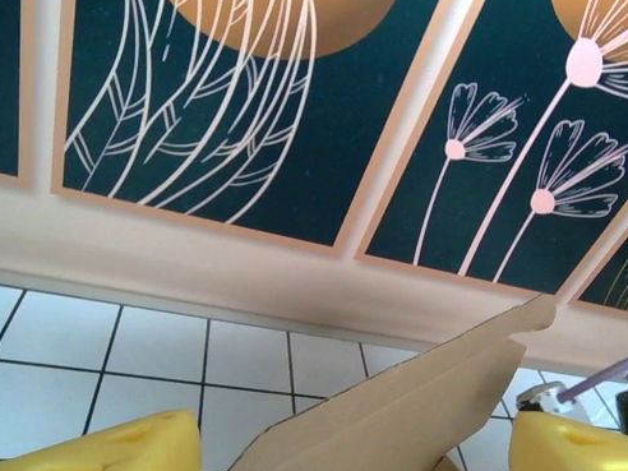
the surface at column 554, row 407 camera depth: 0.384 m
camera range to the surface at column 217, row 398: 0.530 m
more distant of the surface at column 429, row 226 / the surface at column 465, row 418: The surface at column 429, row 226
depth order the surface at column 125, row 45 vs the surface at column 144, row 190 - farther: The surface at column 144, row 190
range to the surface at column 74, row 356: 0.519 m
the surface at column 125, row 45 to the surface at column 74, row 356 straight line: 0.307 m
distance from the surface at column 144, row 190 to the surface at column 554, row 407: 0.454 m
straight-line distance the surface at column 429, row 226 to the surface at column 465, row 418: 0.246 m
